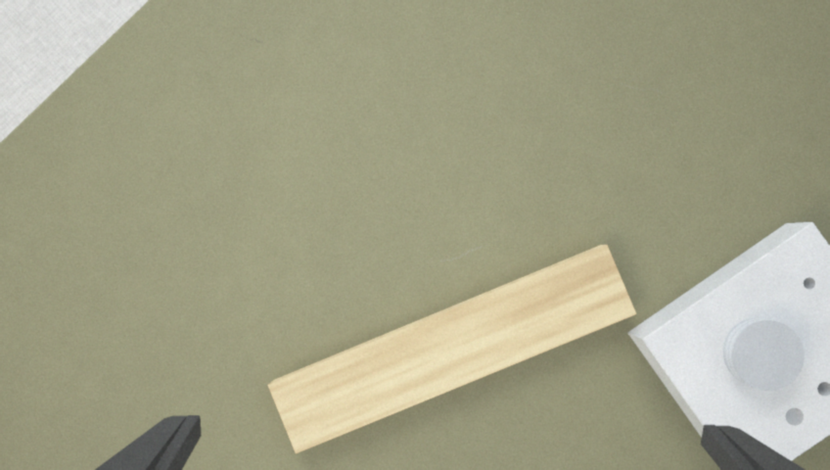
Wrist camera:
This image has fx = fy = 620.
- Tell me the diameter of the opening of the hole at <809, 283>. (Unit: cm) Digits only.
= 0.5
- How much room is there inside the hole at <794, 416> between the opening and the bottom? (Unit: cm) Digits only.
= 0.5
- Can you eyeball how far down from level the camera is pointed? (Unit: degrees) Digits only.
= 88
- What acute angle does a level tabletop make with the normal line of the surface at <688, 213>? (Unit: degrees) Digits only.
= 90
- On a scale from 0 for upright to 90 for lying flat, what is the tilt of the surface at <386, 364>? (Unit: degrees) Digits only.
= 90
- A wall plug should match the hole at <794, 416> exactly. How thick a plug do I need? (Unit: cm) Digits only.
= 0.7
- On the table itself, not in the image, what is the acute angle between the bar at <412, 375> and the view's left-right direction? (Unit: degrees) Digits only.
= 23
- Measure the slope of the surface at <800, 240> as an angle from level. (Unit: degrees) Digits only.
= 1
